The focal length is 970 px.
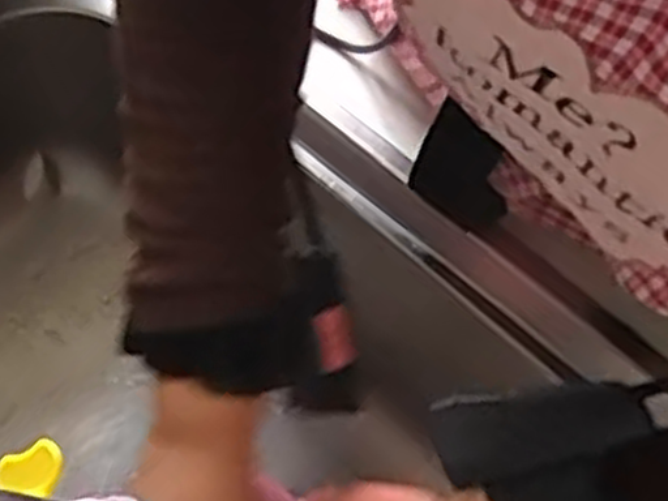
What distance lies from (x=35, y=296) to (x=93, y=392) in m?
0.080

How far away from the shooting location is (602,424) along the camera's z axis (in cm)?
37.3

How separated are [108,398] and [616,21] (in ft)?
1.545

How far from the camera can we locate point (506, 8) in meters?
0.256

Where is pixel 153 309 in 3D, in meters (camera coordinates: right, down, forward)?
(-0.073, 0.024, 0.389)

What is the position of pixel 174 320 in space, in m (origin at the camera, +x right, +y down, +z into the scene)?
(-0.063, 0.028, 0.385)

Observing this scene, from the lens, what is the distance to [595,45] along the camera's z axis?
252mm

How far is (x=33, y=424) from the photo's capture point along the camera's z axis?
61.8 centimetres

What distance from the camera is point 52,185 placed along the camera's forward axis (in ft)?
2.241

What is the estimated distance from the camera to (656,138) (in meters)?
0.258

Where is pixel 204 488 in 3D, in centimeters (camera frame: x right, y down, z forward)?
(-5.2, 9.4, 39.0)

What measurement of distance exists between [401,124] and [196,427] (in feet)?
0.772

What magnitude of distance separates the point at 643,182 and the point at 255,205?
0.163 meters

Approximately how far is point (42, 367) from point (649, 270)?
429 mm

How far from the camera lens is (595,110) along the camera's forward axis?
0.270 metres

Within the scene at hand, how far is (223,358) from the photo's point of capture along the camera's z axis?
1.279ft

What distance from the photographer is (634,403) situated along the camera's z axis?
1.227 feet
